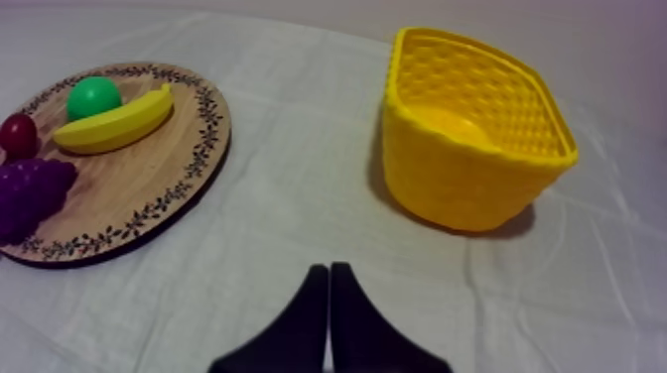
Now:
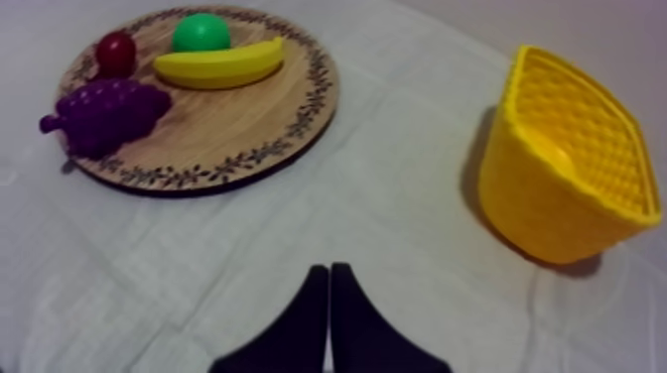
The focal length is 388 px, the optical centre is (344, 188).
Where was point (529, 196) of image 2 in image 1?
[433, 173]
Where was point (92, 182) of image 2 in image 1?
[19, 266]
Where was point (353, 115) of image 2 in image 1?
[249, 141]
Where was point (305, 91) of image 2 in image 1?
[198, 130]
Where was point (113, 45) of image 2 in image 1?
[14, 128]
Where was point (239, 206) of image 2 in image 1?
[156, 256]
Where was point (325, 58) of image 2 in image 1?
[212, 93]
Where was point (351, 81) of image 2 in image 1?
[243, 109]
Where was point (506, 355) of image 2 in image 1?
[457, 333]
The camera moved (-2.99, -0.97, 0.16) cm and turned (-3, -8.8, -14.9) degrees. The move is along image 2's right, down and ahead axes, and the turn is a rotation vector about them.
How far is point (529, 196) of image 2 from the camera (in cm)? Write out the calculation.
Same point in image 1: (433, 173)
Lens distortion: too large to triangulate
Estimated depth ≈ 28.1 cm
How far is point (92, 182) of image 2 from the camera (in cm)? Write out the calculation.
Same point in image 1: (19, 266)
Lens distortion: too large to triangulate
Estimated depth ≈ 27.9 cm
